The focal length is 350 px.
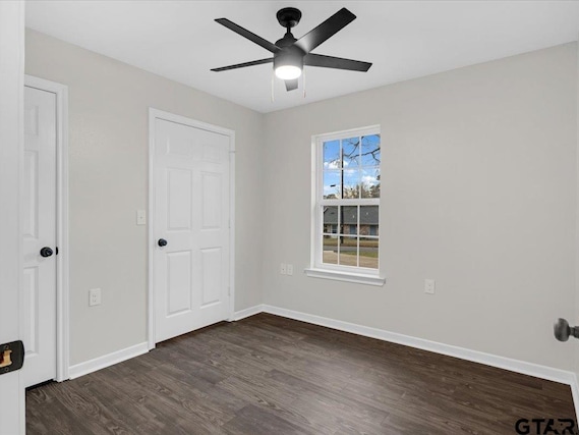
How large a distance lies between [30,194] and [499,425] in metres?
3.30

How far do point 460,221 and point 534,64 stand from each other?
1.29 metres

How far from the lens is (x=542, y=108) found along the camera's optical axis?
2.69m

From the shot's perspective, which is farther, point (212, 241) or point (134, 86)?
point (212, 241)

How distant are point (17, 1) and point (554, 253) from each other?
10.7ft

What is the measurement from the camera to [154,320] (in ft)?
10.2

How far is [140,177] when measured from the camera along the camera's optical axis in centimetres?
299

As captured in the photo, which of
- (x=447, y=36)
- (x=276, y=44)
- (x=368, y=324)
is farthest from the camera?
(x=368, y=324)

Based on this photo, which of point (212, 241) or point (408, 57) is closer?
point (408, 57)

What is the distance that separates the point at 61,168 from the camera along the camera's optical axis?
2.45 m

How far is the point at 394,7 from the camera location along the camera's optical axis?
2.14 meters

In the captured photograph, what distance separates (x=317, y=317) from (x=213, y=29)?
2.94m

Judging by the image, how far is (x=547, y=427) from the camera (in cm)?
208

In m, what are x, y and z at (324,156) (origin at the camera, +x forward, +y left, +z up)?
(3.99, -0.39, 0.69)

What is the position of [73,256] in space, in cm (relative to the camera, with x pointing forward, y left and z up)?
(254, 160, -29)

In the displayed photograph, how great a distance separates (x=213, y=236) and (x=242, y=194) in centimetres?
64

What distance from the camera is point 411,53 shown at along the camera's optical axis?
9.01 feet

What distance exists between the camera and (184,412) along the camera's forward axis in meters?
2.14

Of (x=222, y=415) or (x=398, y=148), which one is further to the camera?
(x=398, y=148)

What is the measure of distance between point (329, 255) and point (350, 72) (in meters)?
1.91

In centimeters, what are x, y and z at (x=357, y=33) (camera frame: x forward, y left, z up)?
(243, -47, 127)

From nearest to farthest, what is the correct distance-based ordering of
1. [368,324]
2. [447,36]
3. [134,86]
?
1. [447,36]
2. [134,86]
3. [368,324]

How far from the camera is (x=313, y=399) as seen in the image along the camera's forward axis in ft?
7.62
